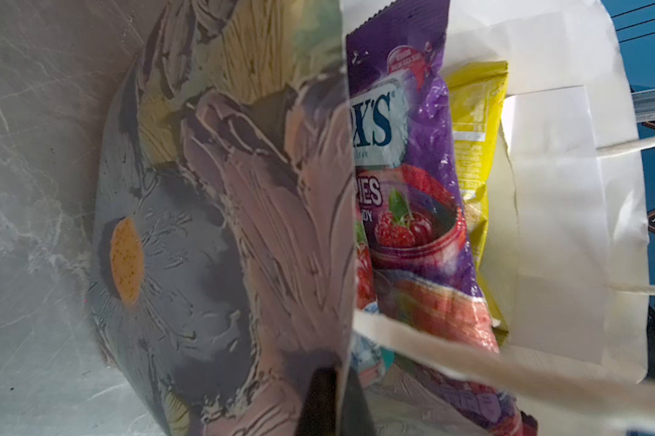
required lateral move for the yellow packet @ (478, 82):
right
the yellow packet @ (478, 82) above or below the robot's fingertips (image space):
above
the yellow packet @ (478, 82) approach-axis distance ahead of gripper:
166 millimeters
